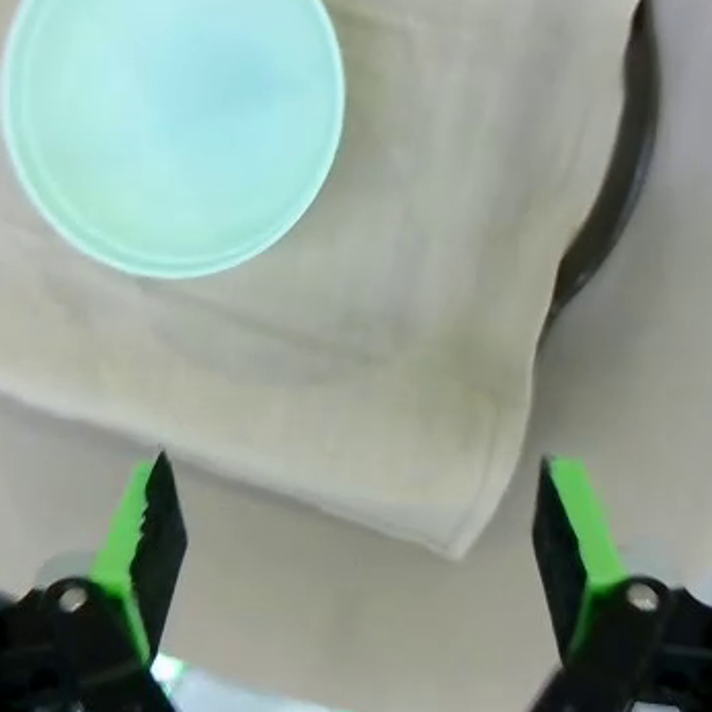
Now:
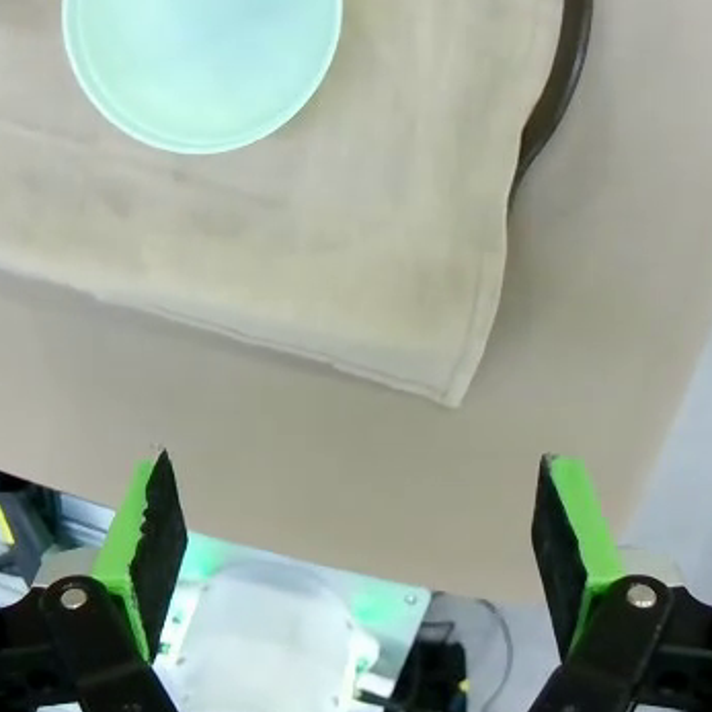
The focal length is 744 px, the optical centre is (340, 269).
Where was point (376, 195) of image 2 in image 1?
[377, 326]
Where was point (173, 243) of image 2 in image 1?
[136, 362]
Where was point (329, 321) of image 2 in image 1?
[313, 467]
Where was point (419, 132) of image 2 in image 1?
[433, 253]
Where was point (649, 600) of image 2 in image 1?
on the gripper
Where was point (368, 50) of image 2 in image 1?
[376, 150]
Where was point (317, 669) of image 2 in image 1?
out of view
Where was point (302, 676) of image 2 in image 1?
out of view
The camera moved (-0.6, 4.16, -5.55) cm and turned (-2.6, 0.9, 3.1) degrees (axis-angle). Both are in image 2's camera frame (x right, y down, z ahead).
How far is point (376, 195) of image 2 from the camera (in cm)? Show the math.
Match in image 1: (377, 326)
Lens distortion: small
Corrected for the turn = (377, 326) rotated by (2.6, -0.9, -3.1) degrees = (367, 290)
Disparity in y = 290 - 195 = 95 px
Pixels from centre = 290 - 269 = 21 px
Depth = (focal length · move down - pixels from centre · move ahead) / disparity = (744 · 4.16 - 21 · (-5.55)) / 95 = (3095.04 - (-116.55)) / 95 = 3211.59 / 95 = 33.8 cm
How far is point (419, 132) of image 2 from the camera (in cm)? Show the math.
Match in image 1: (433, 253)
Lens distortion: small
Corrected for the turn = (433, 253) rotated by (2.6, -0.9, -3.1) degrees = (419, 215)
Disparity in y = 215 - 132 = 83 px
Pixels from centre = 215 - 269 = -54 px
Depth = (focal length · move down - pixels from centre · move ahead) / disparity = (744 · 4.16 - (-54) · (-5.55)) / 83 = (3095.04 - 299.7) / 83 = 2795.34 / 83 = 33.7 cm
